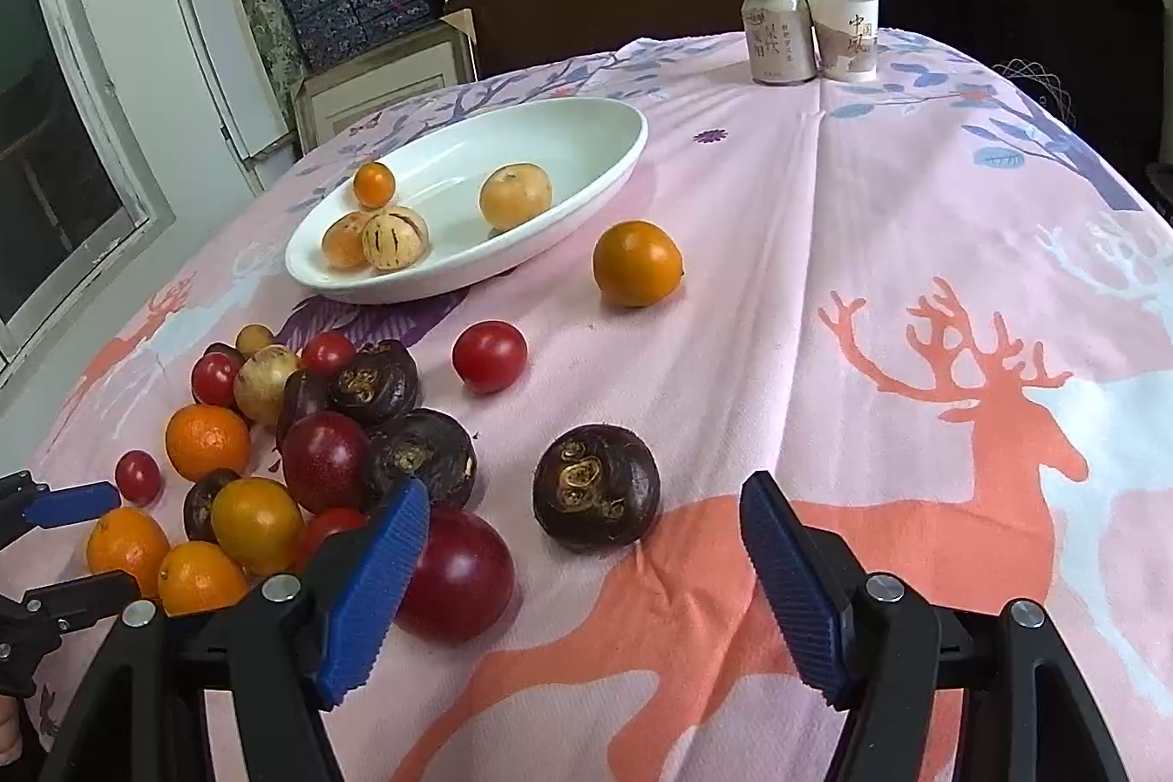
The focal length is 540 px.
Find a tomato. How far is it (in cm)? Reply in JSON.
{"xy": [490, 357], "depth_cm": 20.7}
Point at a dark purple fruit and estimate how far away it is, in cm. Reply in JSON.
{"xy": [597, 486], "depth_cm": 14.9}
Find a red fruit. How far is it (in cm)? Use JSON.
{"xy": [457, 573], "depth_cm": 12.6}
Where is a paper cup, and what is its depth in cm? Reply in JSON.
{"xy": [845, 32], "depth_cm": 37.3}
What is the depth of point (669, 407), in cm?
18.7
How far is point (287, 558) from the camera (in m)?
0.16
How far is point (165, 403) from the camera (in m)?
0.28
